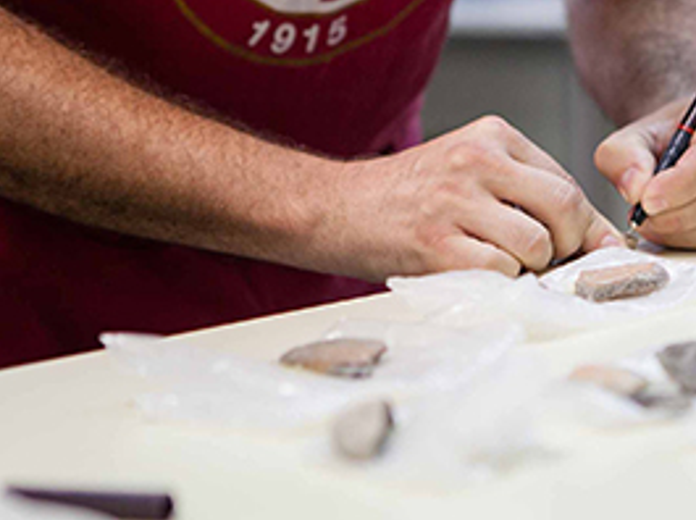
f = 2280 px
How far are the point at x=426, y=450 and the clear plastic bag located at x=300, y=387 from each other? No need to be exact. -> ~85 mm
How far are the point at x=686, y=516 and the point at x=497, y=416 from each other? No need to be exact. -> ~88 mm
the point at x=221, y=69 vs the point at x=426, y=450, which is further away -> My answer is the point at x=221, y=69.
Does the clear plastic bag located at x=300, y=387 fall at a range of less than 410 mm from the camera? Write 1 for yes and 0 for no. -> 0
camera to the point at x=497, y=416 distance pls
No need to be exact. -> About 846 mm from the camera.
